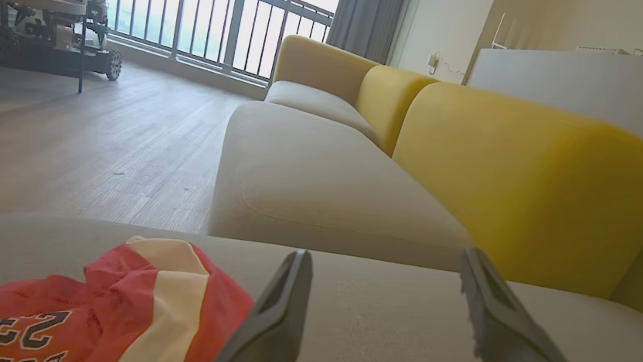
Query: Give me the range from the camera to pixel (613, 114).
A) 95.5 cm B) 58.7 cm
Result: A
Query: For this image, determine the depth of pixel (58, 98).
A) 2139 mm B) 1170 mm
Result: A
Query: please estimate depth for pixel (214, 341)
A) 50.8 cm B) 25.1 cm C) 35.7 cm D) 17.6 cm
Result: B
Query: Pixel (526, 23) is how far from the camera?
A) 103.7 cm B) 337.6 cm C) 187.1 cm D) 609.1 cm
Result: C
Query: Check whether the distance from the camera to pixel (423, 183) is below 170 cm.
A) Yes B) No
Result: A
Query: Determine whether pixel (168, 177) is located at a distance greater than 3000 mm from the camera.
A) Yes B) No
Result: B
